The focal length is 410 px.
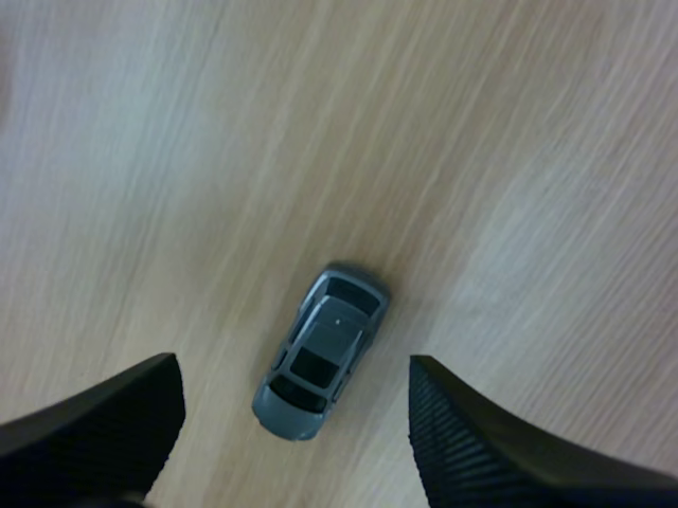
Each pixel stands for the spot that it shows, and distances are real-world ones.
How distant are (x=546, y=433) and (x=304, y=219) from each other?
3.70 inches

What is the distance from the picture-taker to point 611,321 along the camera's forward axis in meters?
0.144

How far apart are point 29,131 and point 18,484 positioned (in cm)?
12.1

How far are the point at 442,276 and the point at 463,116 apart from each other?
53 mm

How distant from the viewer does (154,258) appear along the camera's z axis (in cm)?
14.6

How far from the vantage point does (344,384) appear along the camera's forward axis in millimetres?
137

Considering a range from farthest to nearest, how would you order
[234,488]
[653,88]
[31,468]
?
[234,488]
[653,88]
[31,468]

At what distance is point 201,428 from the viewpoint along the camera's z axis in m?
0.165

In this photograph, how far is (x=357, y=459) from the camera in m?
0.165

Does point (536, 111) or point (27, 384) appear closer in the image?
point (536, 111)

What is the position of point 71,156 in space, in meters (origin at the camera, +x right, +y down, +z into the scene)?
(-0.091, -0.035, 0.138)

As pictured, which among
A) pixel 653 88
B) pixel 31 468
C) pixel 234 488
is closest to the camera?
pixel 31 468

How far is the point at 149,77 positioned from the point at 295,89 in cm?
4.7

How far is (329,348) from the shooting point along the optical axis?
0.130 m

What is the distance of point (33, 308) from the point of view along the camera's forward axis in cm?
15.4

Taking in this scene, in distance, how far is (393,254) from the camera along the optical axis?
0.463ft

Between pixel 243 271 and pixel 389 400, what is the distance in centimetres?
7.4

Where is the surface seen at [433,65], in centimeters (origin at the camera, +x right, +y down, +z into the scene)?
(2.8, -5.9, 12.4)

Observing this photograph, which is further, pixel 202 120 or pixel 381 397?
pixel 381 397

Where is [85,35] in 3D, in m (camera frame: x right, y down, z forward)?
(-0.080, -0.070, 0.127)

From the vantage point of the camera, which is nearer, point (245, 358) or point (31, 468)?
point (31, 468)

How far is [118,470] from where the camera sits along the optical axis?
0.085 meters

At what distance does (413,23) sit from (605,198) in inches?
3.26
